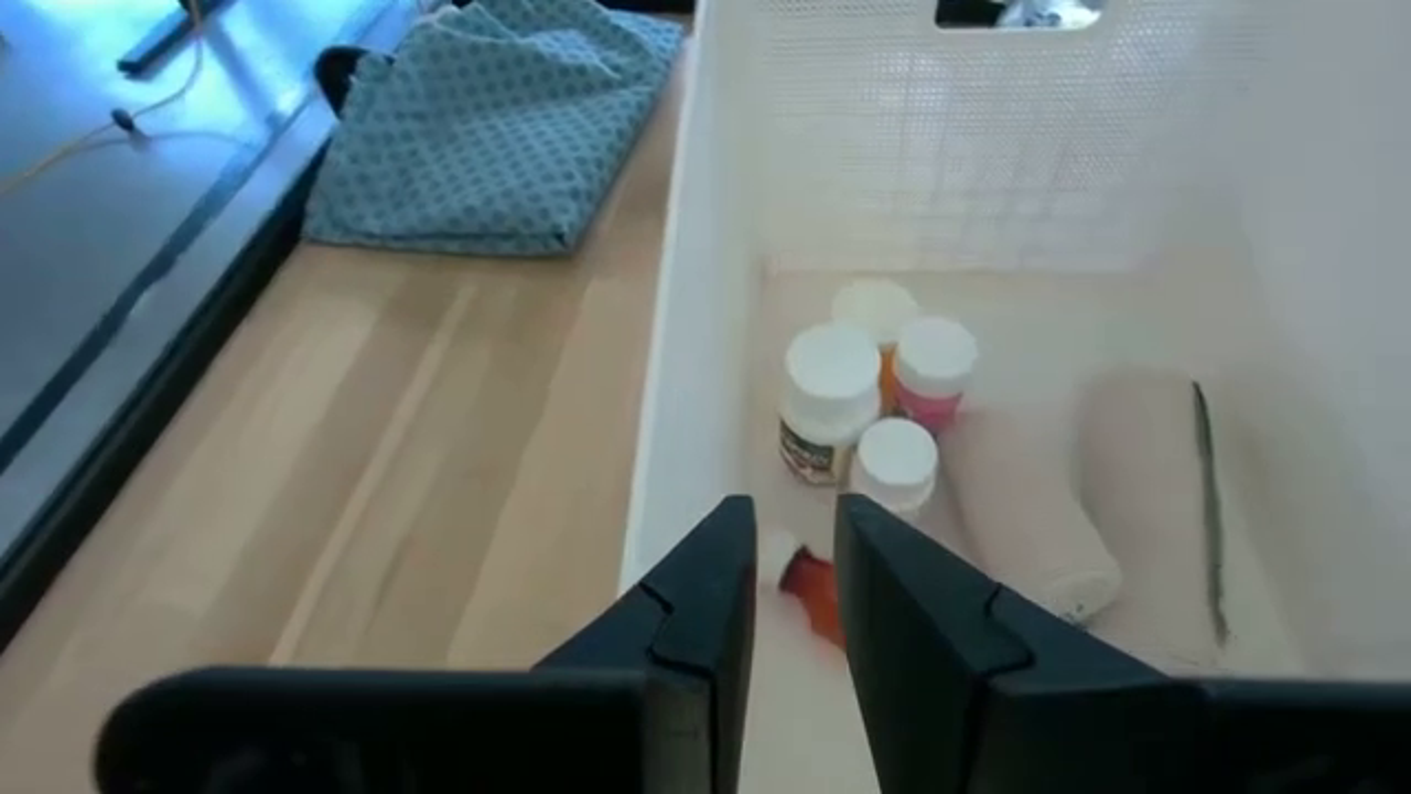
Moving sideways, through which edge could the beige roll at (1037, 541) leave the frame after the shorter trip: left or right? -> right
If the robot was trying to centre the beige roll, did its aim overshoot to the left? -> yes
